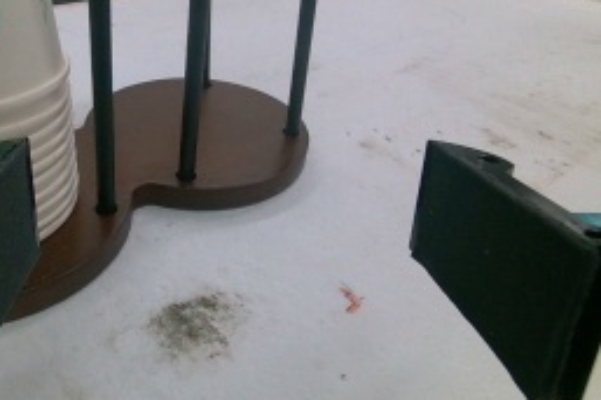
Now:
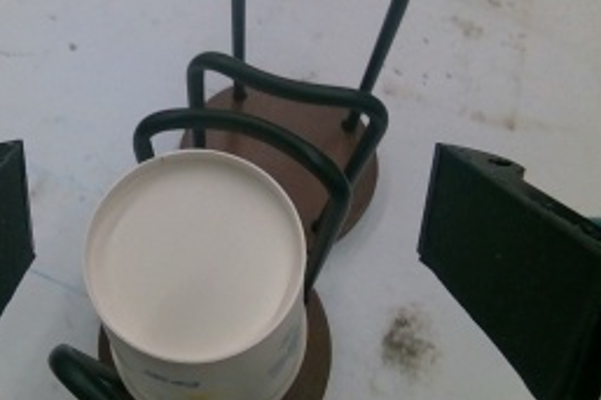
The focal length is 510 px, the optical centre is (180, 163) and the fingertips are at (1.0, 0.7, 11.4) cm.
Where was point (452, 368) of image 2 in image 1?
[228, 378]
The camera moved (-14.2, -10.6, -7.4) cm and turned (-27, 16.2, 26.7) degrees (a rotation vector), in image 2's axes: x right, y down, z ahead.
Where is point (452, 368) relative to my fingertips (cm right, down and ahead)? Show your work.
In image 1: (228, 378)
Lens distortion: small
Without the rotation = (228, 378) rotated by (27, -16.2, -26.7) degrees = (118, 124)
Parallax in x = 118 - 452 = -334 px
Pixels from centre = 118 - 180 = -62 px
Depth = (focal length · move right - pixels from centre · move ahead) / parallax = (510 · (-14.2) - (-62) · (-7.4)) / (-334) = (-7242 - 458.8) / (-334) = -7700.8 / (-334) = 23.1 cm
Right of the camera ≈ 12.5 cm
Down from the camera ≈ 9.4 cm
Offset = (right, down, depth) - fingertips = (12.5, 9.4, 23.1) - (1.0, 0.7, 11.4) = (11.5, 8.7, 11.7) cm
Between the fingers? no
